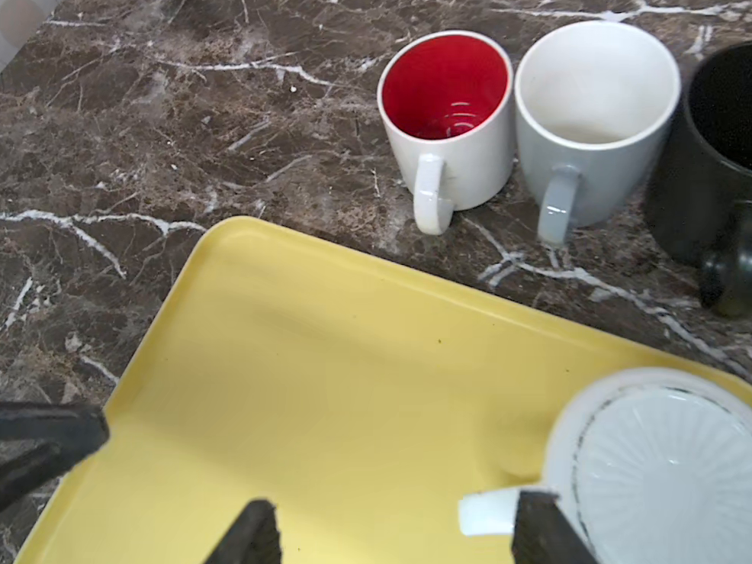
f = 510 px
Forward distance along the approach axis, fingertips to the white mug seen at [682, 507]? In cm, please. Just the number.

6.2

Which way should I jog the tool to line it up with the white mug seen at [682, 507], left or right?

right

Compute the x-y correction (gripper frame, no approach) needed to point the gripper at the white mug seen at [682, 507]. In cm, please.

right: 10.6; down: 8.2

